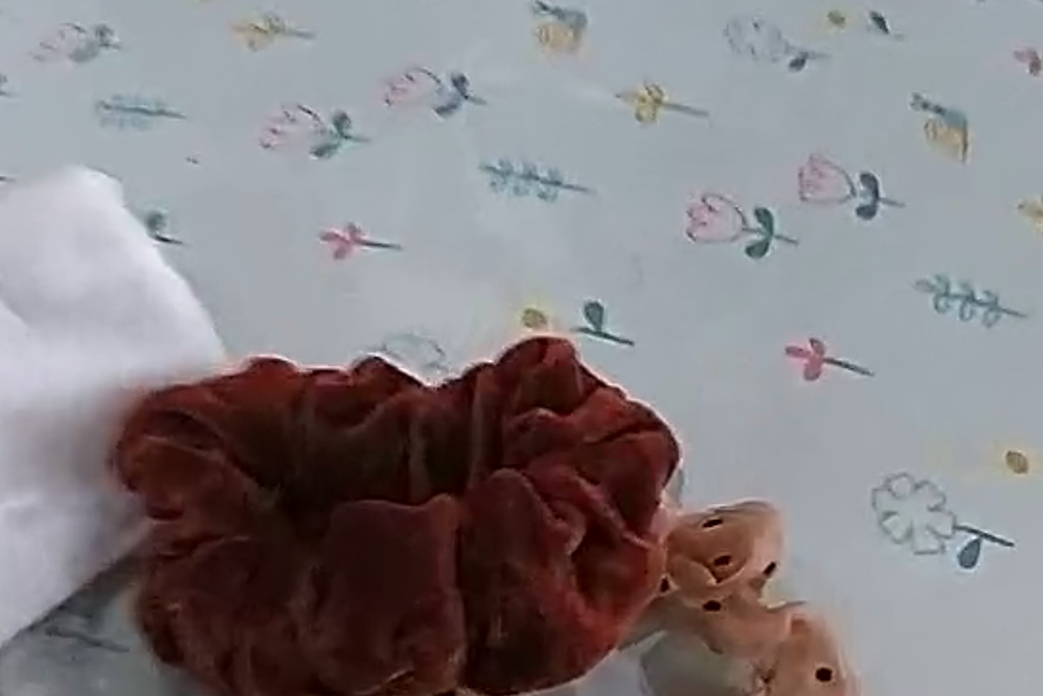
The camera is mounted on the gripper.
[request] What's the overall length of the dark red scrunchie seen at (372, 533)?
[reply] 82 millimeters
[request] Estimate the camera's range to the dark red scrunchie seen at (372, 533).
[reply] 163 millimeters
